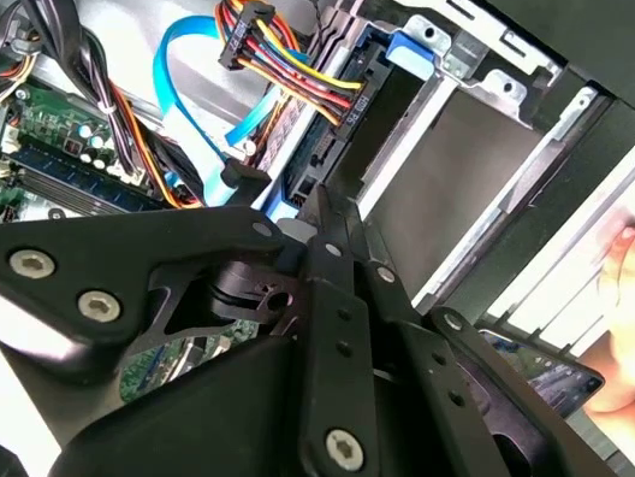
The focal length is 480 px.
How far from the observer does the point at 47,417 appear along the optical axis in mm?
62

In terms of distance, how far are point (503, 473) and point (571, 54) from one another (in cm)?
13.7

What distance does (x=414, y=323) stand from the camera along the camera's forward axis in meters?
0.113

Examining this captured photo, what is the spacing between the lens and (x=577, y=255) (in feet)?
1.330

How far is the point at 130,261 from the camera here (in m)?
0.080

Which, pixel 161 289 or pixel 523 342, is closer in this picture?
pixel 161 289

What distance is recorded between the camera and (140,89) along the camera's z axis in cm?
31.2

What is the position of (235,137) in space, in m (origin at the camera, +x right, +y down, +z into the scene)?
(-0.048, -0.058, 0.276)

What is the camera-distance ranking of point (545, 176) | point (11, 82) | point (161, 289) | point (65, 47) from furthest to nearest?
point (11, 82) > point (65, 47) > point (545, 176) > point (161, 289)

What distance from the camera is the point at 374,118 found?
18.2 centimetres

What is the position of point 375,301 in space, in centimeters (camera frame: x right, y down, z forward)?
(1.4, 1.5, 11.4)

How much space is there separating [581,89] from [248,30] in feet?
0.381

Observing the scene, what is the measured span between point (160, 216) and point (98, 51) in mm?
185

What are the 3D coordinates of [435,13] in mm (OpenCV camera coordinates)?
(40, -75, 163)

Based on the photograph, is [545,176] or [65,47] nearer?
[545,176]

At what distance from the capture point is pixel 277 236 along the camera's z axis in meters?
0.114

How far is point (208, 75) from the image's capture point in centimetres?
31.3

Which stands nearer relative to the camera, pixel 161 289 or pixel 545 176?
pixel 161 289

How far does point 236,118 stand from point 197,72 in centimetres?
3.8

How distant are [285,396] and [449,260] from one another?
0.134 meters

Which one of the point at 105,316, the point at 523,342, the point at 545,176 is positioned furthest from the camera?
the point at 523,342

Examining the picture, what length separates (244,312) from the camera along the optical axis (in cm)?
11.1
